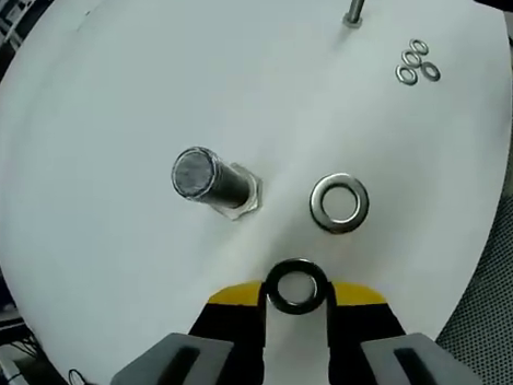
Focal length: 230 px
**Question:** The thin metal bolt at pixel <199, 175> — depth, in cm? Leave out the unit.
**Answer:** 7.3

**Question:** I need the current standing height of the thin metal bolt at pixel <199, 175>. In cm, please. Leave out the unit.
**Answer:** 6.7

